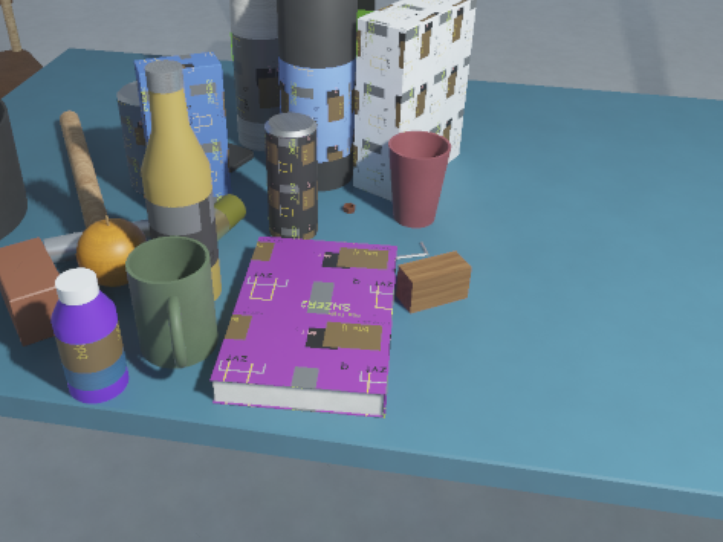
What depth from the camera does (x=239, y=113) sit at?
967 mm

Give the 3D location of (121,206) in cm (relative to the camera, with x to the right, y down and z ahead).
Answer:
(-27.6, -7.4, 86.1)

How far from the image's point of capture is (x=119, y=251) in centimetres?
70.5

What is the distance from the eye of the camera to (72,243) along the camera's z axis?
0.760 m

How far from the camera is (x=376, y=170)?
878 millimetres

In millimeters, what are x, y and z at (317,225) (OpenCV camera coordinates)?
(-48, -50, 817)

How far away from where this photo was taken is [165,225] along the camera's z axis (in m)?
0.661

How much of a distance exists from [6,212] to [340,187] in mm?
372

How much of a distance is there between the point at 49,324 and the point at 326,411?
0.263 m

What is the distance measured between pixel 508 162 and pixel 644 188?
0.552 feet

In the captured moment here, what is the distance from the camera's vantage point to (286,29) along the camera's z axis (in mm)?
796

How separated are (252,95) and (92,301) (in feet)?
1.441

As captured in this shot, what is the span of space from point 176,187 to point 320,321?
17.0cm

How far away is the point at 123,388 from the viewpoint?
0.630 meters

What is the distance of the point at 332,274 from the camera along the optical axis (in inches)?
28.54

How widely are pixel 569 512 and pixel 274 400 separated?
1.106 m

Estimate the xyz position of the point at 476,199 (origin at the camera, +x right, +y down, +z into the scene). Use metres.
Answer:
(0.136, -0.086, 0.898)

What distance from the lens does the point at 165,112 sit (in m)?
0.611
